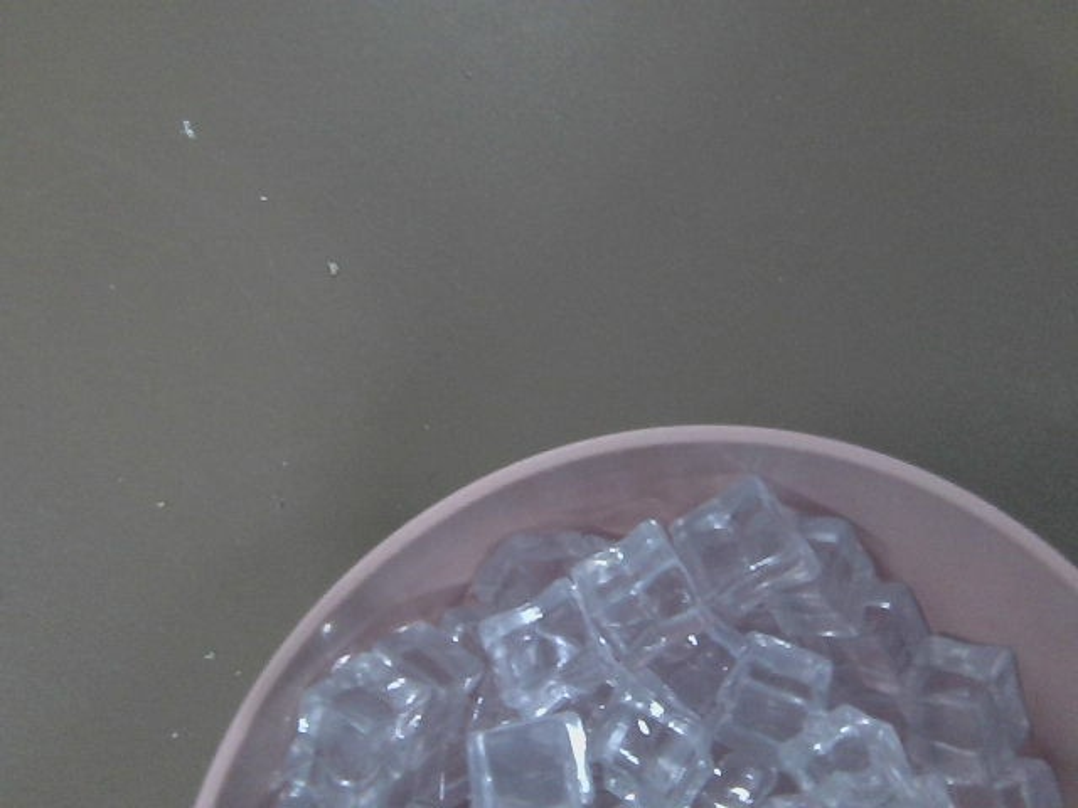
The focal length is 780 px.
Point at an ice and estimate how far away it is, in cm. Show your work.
Location: (529, 765)
Endpoints: (469, 760), (587, 760)
Span in pixels = 587 - 469 = 118 px
Physical span: about 2.7 cm
Depth = focal length * physical span / span in pixels = 780 * 2.7 / 118 = 17.8 cm
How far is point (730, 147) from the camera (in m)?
0.264
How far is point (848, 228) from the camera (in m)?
0.260
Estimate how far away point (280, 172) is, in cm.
26.3
